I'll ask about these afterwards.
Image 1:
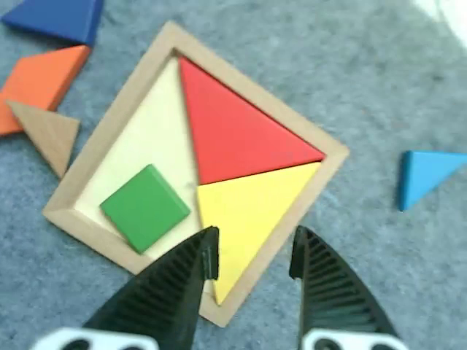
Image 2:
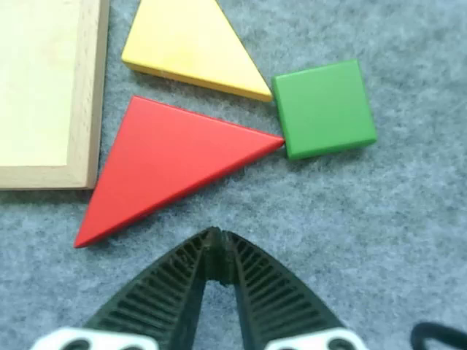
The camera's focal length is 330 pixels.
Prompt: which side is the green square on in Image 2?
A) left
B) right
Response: B

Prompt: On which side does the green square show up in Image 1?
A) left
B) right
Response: A

